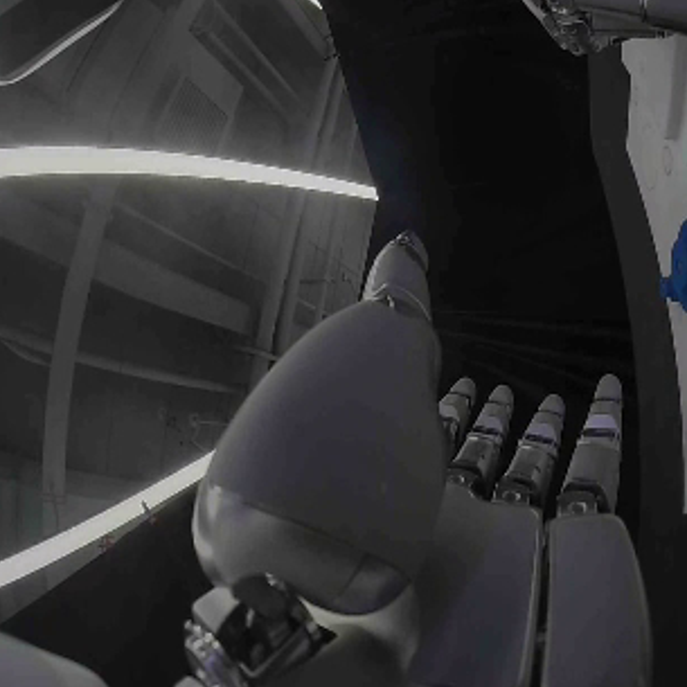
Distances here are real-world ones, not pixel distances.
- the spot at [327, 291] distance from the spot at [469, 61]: 2.5m
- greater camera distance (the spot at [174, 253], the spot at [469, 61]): the spot at [174, 253]
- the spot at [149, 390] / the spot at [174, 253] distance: 1.0m
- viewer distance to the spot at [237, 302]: 2.8m
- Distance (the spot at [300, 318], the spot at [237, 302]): 0.7m
